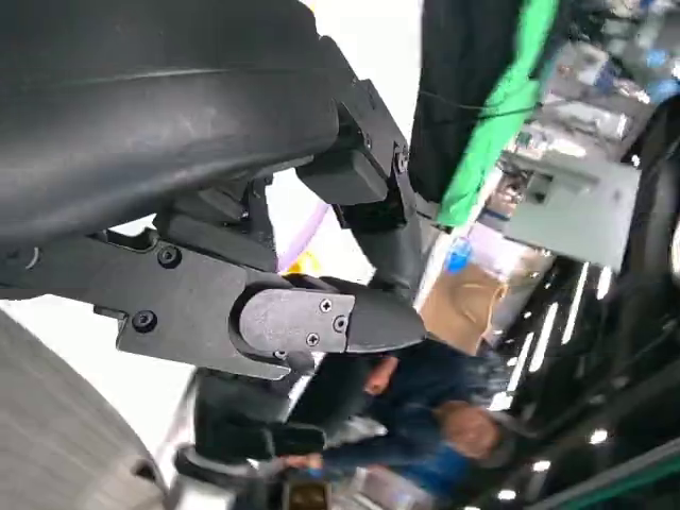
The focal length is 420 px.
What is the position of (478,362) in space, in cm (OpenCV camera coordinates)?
(54.5, 43.8, 171.4)

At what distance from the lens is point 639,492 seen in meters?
2.964

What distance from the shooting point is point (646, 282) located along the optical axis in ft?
13.604

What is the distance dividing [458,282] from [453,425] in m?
0.535

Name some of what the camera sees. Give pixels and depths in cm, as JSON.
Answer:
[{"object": "person", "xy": [430, 420], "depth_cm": 158.8}]

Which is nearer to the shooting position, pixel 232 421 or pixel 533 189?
pixel 232 421

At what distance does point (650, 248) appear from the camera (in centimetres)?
429.7

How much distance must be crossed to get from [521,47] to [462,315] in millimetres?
905

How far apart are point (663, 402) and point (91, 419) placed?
396.9 centimetres

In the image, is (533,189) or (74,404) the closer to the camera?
(74,404)

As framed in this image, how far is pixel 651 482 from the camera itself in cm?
290.5

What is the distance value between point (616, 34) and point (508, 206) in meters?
5.638

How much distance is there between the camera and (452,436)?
5.021ft

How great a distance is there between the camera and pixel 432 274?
52.29 inches

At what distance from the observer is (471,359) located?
1.686 metres

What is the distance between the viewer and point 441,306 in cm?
145.9

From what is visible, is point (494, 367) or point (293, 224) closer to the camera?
point (293, 224)

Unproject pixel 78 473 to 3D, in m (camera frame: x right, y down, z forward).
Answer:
(-0.812, 0.661, 1.254)
